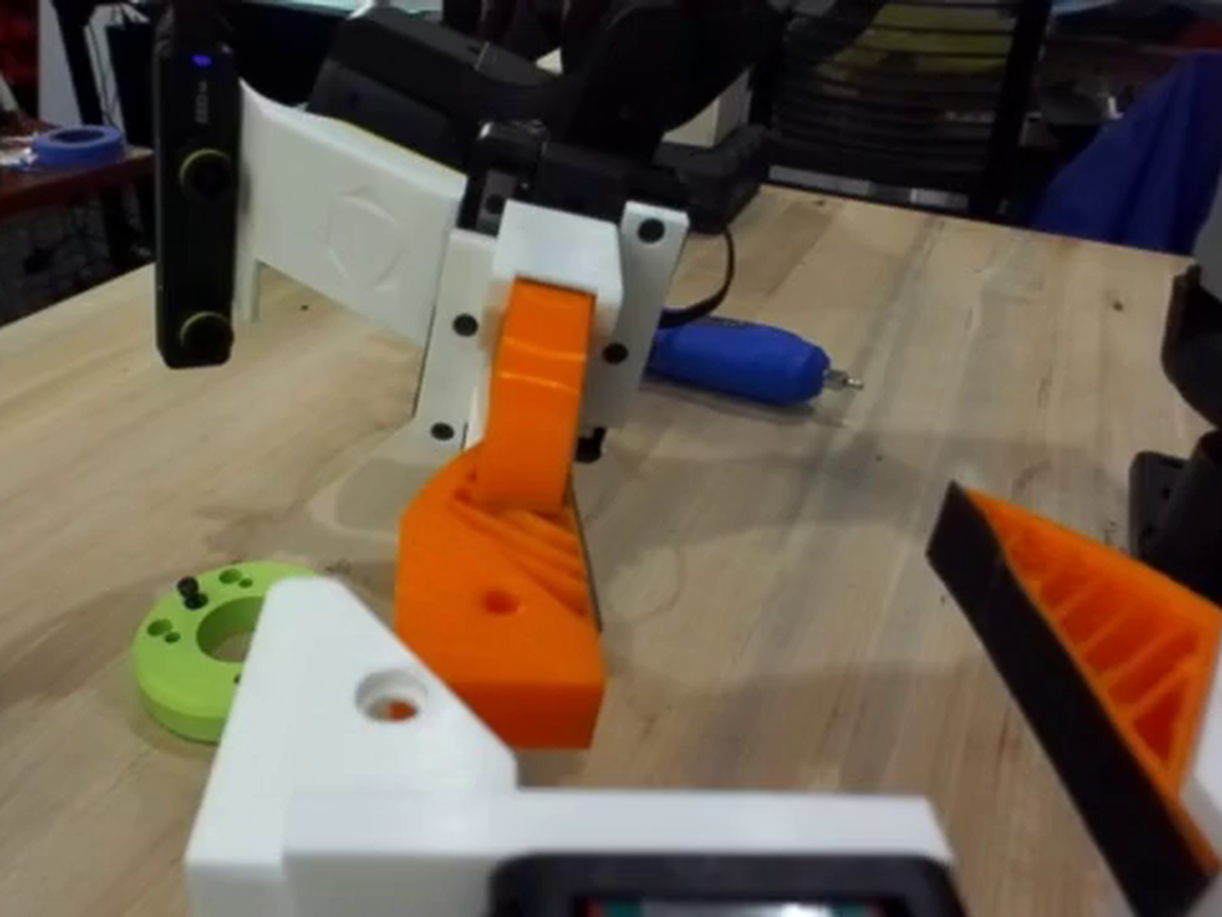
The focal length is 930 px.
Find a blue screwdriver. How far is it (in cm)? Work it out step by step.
Location: (734, 360)
Opposite edges: (748, 399), (766, 327)
Apparent size = sqrt((766 - 748)**2 + (399 - 327)**2) = 74 px
Physical size ~ 4.4 cm
Depth = focal length * physical size / apparent size = 930 * 4.4 / 74 = 55.3 cm
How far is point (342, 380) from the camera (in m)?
0.581
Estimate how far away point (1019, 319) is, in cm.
67.1
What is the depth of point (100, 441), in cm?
51.9
